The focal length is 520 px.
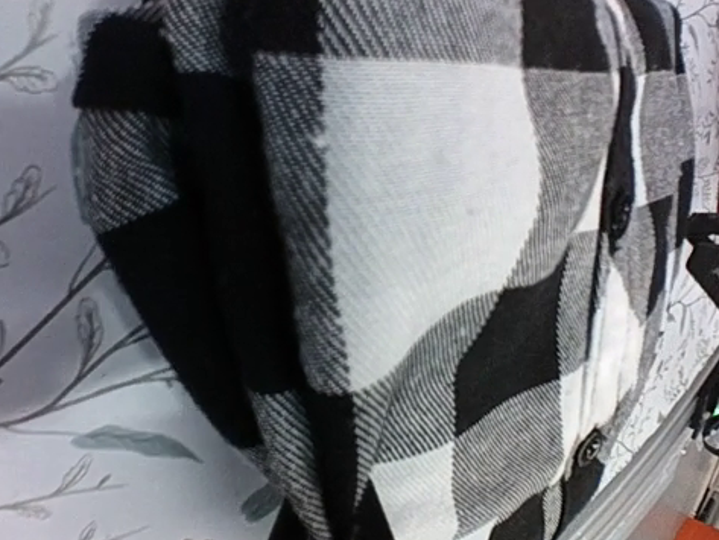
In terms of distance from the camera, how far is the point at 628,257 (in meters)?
0.129

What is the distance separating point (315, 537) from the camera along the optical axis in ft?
0.241

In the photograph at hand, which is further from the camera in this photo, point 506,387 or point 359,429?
point 506,387

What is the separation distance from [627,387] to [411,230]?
0.123 m

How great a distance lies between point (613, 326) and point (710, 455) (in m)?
0.776

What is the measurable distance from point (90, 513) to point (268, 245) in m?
0.103

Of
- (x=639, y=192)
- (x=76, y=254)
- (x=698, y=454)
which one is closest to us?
(x=76, y=254)

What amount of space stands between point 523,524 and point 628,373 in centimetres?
5.8

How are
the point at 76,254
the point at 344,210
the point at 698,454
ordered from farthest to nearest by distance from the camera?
the point at 698,454 → the point at 76,254 → the point at 344,210

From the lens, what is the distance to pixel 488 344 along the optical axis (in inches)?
3.69

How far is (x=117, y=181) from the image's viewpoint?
0.206 feet

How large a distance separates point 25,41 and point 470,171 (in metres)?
0.088

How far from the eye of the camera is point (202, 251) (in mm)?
66

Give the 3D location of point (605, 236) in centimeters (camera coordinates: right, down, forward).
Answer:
(6.1, -0.7, 11.8)

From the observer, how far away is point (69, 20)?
0.084 metres

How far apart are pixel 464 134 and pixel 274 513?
0.132 meters

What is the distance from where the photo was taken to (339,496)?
72mm

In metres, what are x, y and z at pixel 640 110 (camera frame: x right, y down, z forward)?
(0.077, -0.042, 0.122)

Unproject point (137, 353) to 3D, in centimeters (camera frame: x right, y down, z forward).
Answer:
(-5.1, 2.0, 11.2)

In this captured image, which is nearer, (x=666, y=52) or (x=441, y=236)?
(x=441, y=236)

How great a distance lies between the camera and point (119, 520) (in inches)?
4.68

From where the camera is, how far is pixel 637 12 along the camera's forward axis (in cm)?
12.1

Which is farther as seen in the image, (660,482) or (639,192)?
(660,482)
